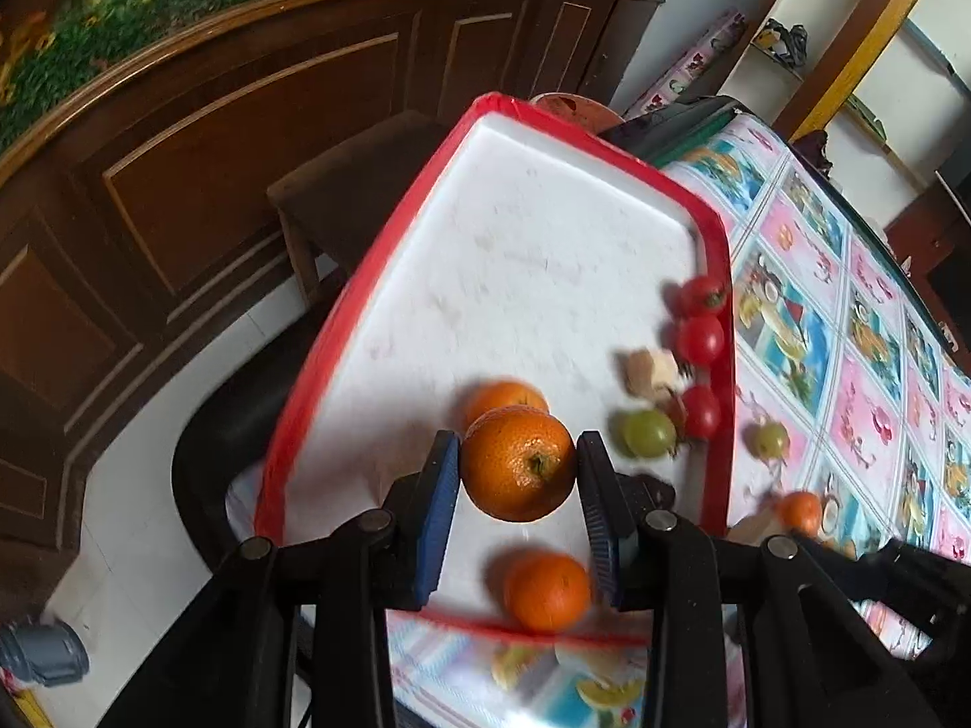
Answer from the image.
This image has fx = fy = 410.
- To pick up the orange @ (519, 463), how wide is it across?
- 3.1cm
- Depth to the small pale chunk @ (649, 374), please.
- 20.0cm
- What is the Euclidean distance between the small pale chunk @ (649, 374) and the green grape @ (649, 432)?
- 3.0cm
